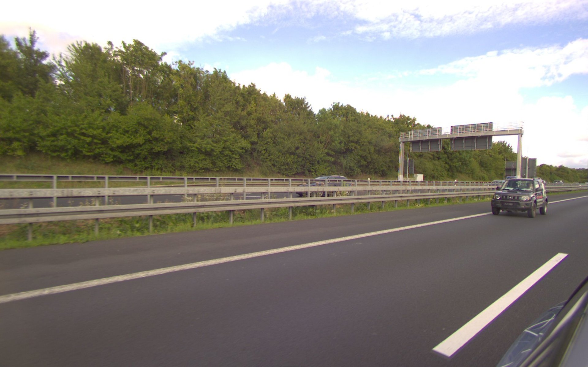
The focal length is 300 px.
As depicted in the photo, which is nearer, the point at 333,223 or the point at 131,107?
the point at 333,223

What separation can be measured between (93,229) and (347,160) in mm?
39927

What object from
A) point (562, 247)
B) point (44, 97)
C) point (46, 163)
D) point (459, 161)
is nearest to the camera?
point (562, 247)

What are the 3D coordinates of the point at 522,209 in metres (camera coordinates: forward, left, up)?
(13.32, -10.16, -1.22)

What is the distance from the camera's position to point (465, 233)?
28.7 ft

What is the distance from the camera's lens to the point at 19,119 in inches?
852

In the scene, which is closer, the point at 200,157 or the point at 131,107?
the point at 131,107

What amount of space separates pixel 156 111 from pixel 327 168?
2395 cm

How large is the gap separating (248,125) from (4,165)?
2250 centimetres

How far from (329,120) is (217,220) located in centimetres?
3467

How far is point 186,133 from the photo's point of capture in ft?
103

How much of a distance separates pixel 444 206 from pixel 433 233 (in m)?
10.4

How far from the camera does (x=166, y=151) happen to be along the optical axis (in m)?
29.3

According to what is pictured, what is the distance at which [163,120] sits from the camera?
1095 inches

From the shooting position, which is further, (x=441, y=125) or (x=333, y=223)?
(x=441, y=125)

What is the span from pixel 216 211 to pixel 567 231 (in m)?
11.3

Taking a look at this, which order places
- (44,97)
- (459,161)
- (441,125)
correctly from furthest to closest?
(459,161) → (441,125) → (44,97)

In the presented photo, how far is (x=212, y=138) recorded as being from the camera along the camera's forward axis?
33.3 metres

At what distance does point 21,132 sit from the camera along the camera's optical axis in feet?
74.9

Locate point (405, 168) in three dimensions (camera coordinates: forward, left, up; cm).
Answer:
(5447, -2078, 195)

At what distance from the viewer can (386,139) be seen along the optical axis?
54153 millimetres

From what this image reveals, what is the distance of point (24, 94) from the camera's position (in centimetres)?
2622

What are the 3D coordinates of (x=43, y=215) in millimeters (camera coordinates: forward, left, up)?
(6970, 5664, -783)
